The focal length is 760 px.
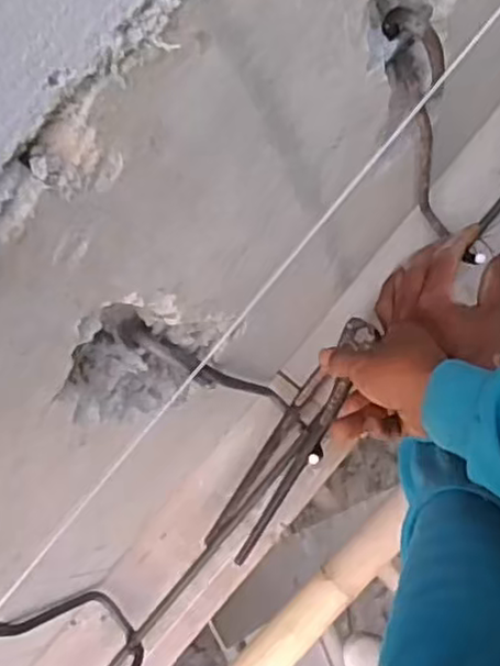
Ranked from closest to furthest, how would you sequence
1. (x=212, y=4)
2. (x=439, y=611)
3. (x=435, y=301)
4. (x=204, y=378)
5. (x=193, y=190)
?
(x=212, y=4) → (x=193, y=190) → (x=439, y=611) → (x=204, y=378) → (x=435, y=301)

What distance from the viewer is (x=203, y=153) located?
332 millimetres

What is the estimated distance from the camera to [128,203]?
31.0 centimetres

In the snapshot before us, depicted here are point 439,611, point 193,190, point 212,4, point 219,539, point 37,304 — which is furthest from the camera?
point 219,539

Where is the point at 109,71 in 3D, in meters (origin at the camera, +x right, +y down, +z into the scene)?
(-0.045, -0.084, 0.260)

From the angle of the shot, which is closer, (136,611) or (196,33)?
(196,33)

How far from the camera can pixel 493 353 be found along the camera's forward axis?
0.548m

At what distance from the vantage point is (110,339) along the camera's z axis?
423 millimetres

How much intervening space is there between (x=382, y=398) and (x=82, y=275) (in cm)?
23.8

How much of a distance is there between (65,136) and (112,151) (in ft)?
0.068

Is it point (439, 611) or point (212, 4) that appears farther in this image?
point (439, 611)

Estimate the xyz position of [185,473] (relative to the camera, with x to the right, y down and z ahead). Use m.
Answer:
(-0.051, 0.113, 0.608)

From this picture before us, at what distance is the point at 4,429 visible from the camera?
0.350m

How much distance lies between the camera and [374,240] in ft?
1.986

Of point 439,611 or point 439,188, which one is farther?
point 439,188

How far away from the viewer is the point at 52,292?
310mm

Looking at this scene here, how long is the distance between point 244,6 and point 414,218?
36.8 centimetres

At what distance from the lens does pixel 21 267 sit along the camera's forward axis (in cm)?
28.5

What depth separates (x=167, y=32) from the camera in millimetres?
266

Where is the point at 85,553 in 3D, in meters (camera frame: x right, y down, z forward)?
(-0.117, 0.159, 0.544)

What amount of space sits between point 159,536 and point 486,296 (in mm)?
328

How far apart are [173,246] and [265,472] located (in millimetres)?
303

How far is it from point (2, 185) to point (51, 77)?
3.8cm
